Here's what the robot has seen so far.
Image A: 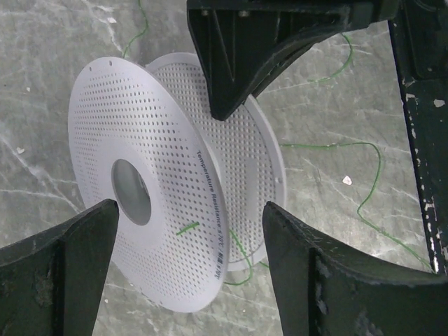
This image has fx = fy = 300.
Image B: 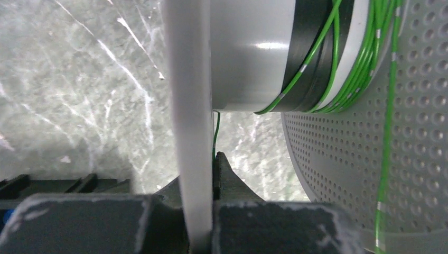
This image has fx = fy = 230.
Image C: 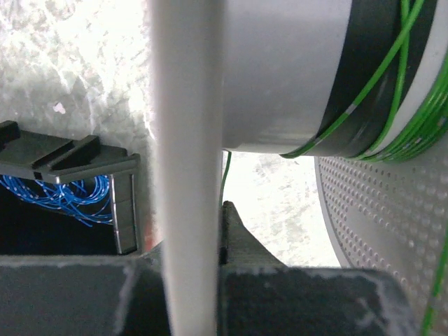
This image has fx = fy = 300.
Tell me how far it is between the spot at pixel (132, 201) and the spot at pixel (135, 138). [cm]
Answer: about 5.9 centimetres
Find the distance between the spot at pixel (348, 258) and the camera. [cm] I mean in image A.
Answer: about 8.1 centimetres
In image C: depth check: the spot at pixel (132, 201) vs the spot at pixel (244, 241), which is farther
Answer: the spot at pixel (132, 201)
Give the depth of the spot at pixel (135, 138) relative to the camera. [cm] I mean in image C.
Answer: about 28.9 centimetres
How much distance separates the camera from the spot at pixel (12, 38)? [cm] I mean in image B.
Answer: about 28.2 centimetres
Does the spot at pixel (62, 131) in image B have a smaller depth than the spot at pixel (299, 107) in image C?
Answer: no
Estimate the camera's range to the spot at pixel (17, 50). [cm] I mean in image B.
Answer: about 28.5 centimetres
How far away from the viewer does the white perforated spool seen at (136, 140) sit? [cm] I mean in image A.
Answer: about 19.6 centimetres
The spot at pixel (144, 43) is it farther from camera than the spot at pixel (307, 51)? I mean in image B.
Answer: yes
